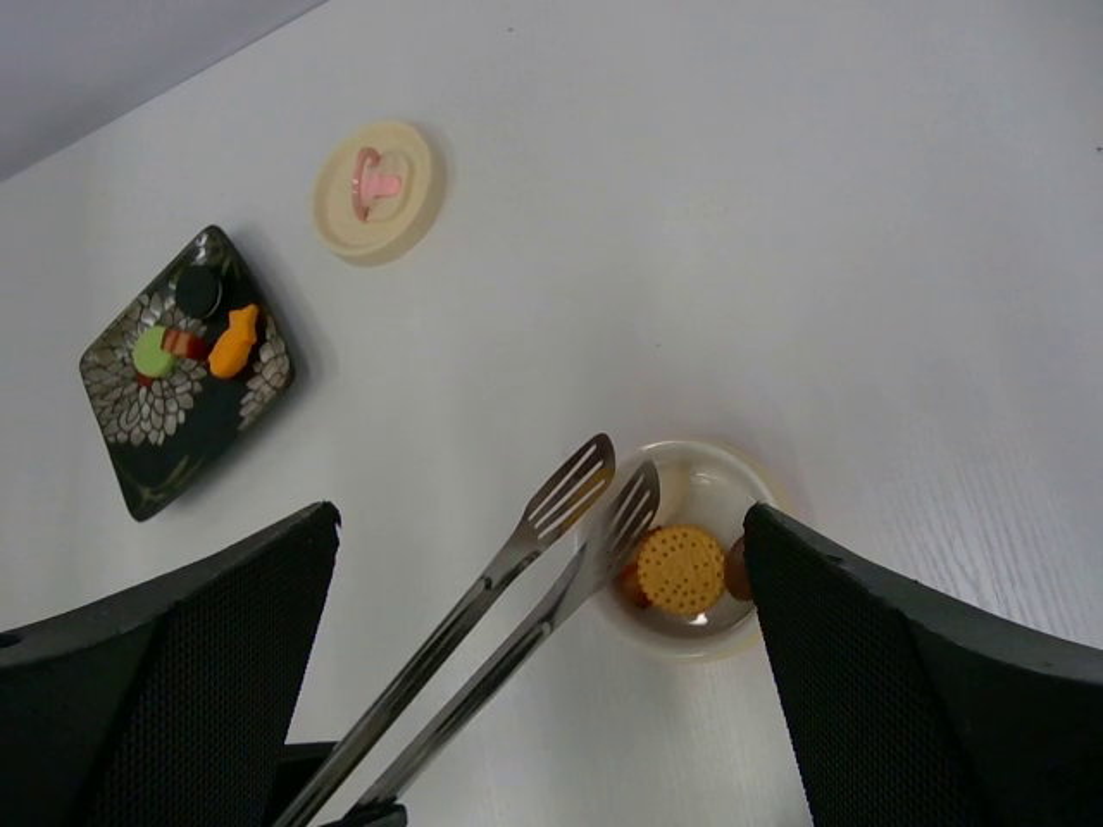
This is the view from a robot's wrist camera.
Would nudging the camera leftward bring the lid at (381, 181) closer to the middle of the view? Yes.
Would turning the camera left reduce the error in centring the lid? Yes.
